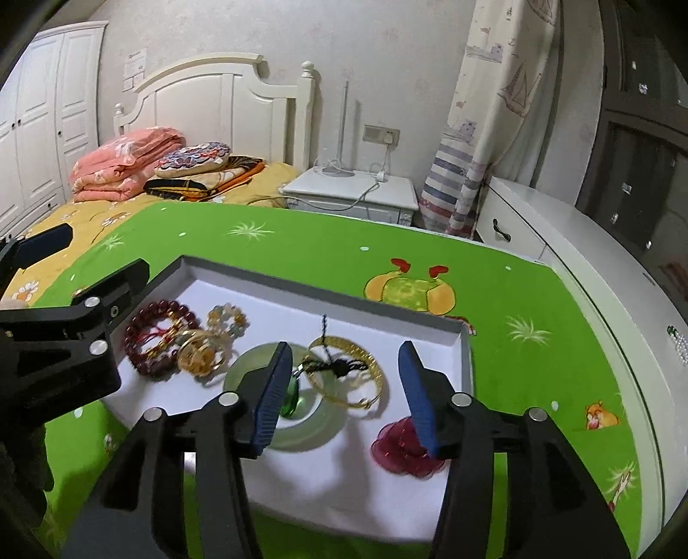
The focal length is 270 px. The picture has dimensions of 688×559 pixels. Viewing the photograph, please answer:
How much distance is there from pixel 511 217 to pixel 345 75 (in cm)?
100.6

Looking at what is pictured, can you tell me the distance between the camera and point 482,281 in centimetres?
31.6

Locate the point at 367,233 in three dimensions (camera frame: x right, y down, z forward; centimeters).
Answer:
(3.2, -7.4, 38.0)

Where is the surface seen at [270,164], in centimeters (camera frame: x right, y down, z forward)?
(-39.5, -62.9, 125.2)

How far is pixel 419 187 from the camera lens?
4.139ft

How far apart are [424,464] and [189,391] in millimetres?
172

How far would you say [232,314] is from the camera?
21.8 centimetres

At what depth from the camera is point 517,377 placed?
7.82 inches

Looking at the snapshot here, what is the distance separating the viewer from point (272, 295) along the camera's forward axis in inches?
9.47

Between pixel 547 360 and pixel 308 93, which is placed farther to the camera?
pixel 308 93

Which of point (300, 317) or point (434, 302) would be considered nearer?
point (300, 317)

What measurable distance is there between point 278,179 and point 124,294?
3.618 ft

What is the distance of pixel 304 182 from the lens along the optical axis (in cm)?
105.5

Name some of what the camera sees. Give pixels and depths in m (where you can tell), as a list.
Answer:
- jade bangle (301, 413)
- dark red bead bracelet (150, 327)
- pale bead bracelet (228, 318)
- grey-rimmed white tray (265, 280): 0.236 m
- gold bangle (361, 365)
- white cabinet (537, 223): 0.441 m

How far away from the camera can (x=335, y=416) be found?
0.167 meters

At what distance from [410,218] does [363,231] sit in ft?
2.148

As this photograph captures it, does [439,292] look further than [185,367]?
Yes

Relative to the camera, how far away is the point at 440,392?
0.265 ft
